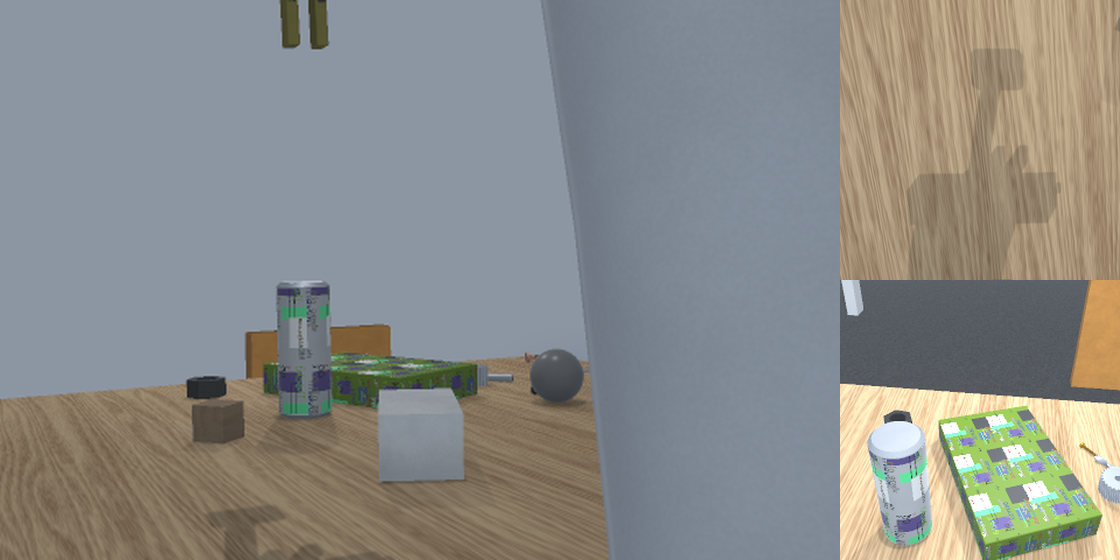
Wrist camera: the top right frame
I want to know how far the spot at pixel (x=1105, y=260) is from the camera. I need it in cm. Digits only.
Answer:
44.6
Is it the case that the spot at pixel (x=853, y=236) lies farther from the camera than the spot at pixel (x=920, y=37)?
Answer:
yep
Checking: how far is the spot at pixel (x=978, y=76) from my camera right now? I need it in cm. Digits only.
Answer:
40.9
